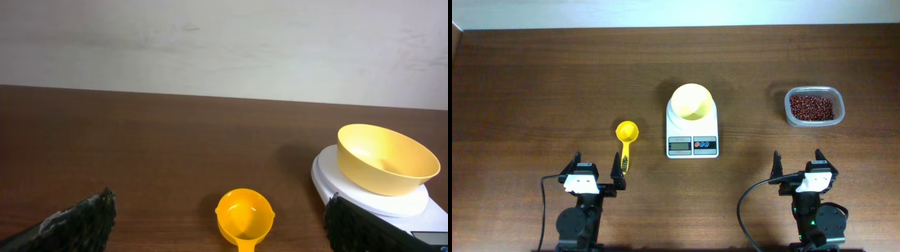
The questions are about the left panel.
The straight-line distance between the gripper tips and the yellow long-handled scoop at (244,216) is 203 mm.
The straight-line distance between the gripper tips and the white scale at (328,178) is 271 mm.
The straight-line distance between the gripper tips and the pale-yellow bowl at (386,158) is 351 mm.
